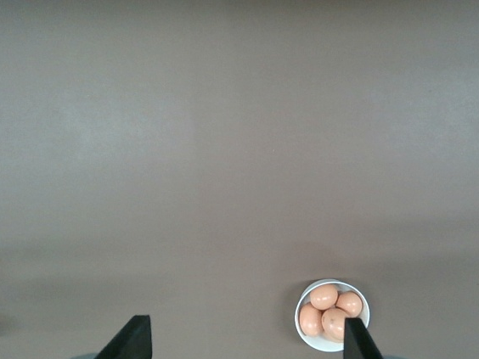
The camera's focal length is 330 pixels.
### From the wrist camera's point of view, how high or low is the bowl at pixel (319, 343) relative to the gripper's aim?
201 mm down.

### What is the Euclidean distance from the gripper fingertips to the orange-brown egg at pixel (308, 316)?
378 mm.

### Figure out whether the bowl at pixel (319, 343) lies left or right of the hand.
Right.

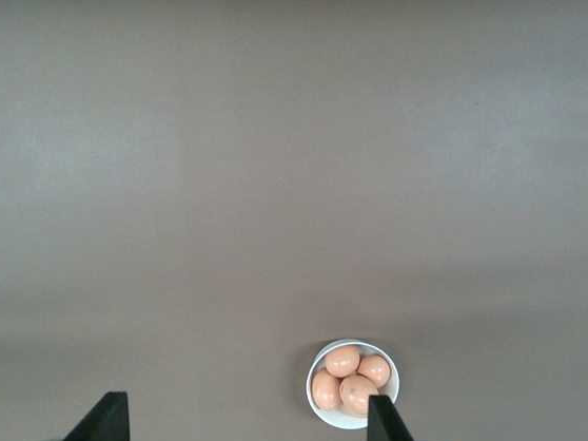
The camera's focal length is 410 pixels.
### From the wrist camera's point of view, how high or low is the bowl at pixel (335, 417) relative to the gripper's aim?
189 mm down.

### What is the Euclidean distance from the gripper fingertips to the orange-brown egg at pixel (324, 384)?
375 mm.

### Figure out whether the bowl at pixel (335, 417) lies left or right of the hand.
Right.

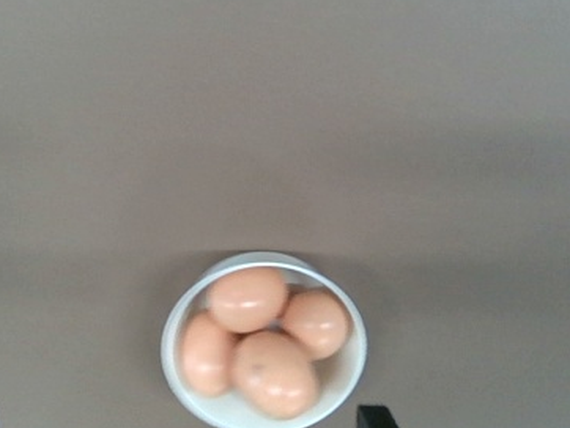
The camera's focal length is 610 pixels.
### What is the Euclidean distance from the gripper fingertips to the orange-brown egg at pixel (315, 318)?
202 mm.

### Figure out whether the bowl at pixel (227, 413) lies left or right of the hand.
Right.

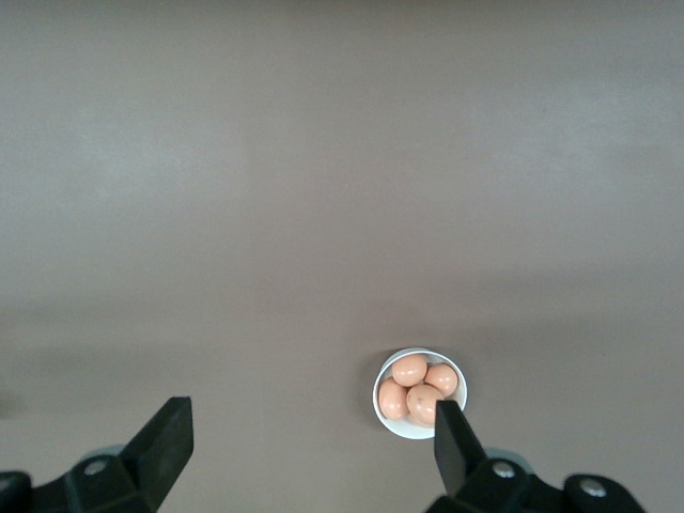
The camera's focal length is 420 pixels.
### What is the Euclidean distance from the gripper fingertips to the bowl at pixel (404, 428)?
401 mm.

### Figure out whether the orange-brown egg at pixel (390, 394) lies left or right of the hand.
Right.

